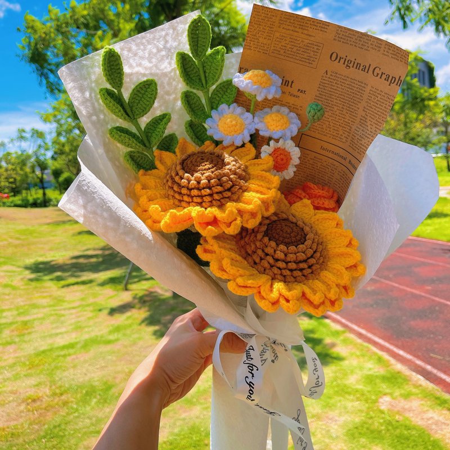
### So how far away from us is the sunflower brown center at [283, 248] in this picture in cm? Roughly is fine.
47

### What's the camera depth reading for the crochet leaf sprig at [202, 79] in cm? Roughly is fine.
51

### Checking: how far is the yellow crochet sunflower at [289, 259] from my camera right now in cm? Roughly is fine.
46

